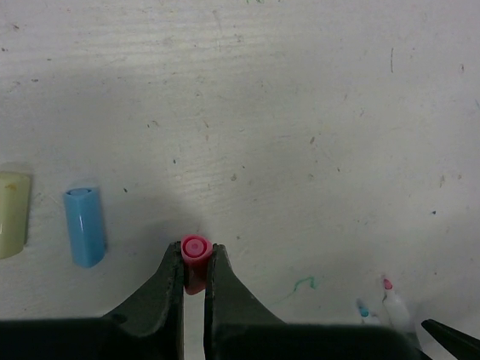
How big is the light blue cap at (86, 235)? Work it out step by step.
Physical size ≈ 3.2 cm
Edge pixels: (80, 188), (91, 266)
Apparent size = sqrt((91 - 80)^2 + (266 - 188)^2) = 79 px
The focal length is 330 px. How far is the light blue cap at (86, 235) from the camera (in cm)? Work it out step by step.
Depth = focal length * physical size / apparent size = 330 * 3.2 / 79 = 13.4 cm
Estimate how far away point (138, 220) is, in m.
0.145
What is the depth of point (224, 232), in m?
0.162
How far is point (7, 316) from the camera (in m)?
0.138
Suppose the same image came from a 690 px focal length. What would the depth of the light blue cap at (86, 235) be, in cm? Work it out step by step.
Depth = focal length * physical size / apparent size = 690 * 3.2 / 79 = 27.9 cm
